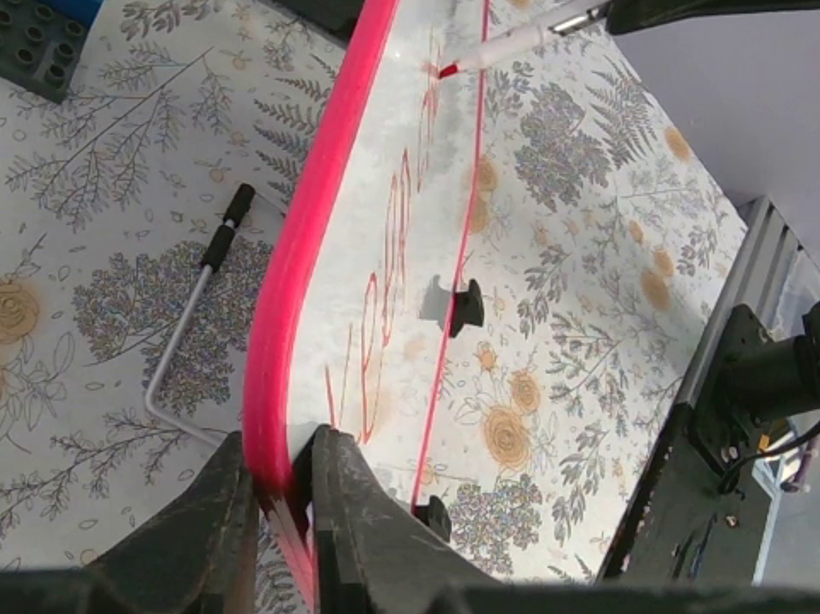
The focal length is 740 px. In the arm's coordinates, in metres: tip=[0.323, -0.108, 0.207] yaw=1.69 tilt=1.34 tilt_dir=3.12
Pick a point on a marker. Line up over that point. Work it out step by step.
Marker: at (573, 16)
Where the gripper would land: (60, 570)
Offset right in the picture ≈ 0.092 m
Offset up in the picture ≈ 0.157 m
Picture right, in the arm's axes = (cos(yaw), sin(yaw)) = (cos(1.69), sin(1.69)) = (-0.119, 0.993)
Picture up, in the arm's axes = (-sin(yaw), cos(yaw)) = (-0.993, -0.119)
Move = offset right * picture right + offset up * picture up = 0.092 * (-0.119, 0.993) + 0.157 * (-0.993, -0.119) = (-0.167, 0.073) m
Target = tip + move = (0.323, -0.108) + (-0.167, 0.073) = (0.156, -0.035) m
Length of the move = sqrt((-0.167)^2 + 0.073^2) = 0.182 m
Lined up before moving (within 0.02 m)? 0.182 >= 0.02, so no
